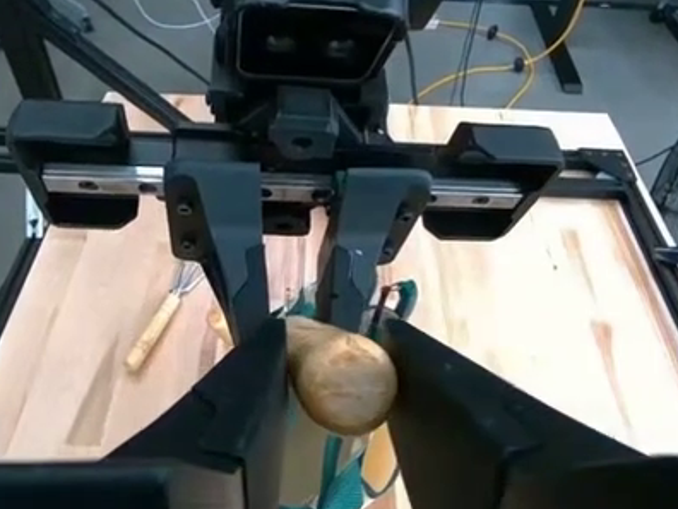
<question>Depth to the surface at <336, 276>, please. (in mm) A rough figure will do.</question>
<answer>173 mm</answer>
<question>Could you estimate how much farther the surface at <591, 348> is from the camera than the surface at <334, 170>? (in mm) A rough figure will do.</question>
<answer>416 mm</answer>
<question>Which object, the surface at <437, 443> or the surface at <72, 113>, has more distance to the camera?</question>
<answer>The surface at <72, 113></answer>
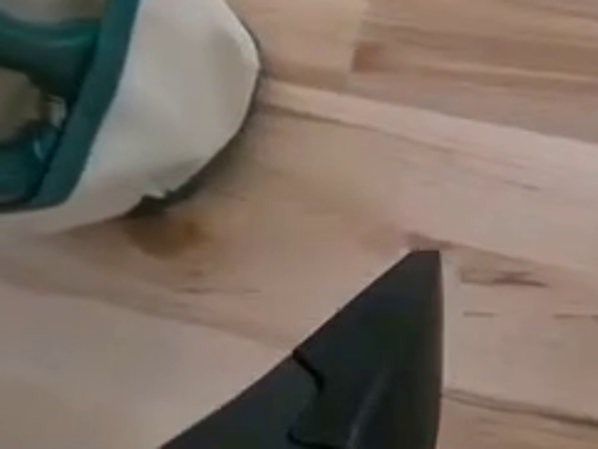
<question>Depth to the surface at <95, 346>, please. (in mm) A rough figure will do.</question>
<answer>332 mm</answer>
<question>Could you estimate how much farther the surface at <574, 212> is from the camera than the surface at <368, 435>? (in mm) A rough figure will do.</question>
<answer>202 mm</answer>
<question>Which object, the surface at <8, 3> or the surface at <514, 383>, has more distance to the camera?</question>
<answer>The surface at <514, 383></answer>
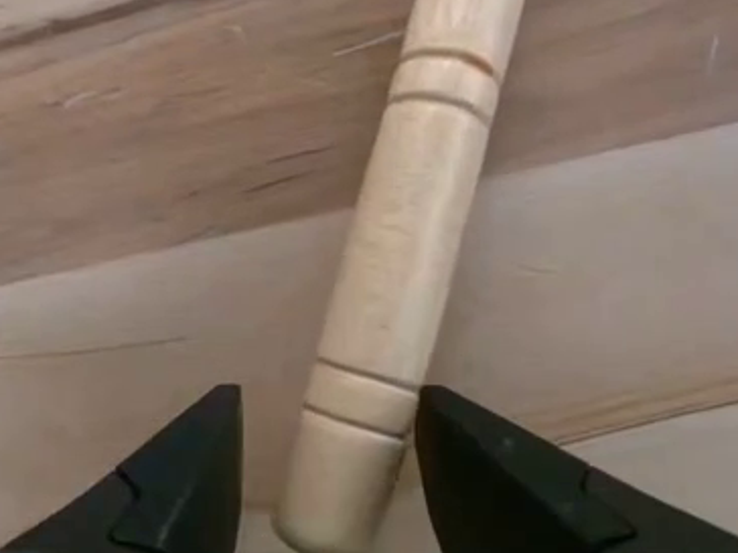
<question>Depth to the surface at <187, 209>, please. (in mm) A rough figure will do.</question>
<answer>116 mm</answer>
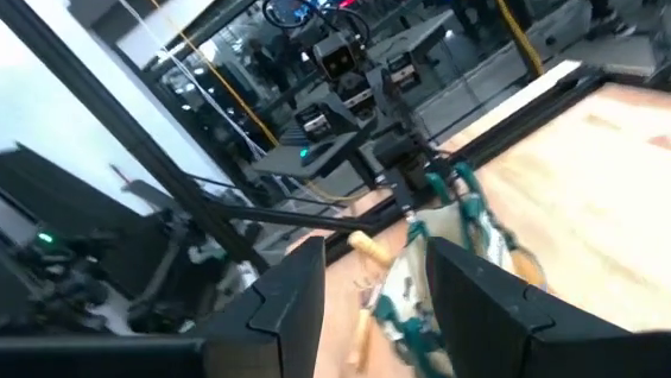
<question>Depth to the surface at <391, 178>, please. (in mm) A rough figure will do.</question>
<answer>716 mm</answer>
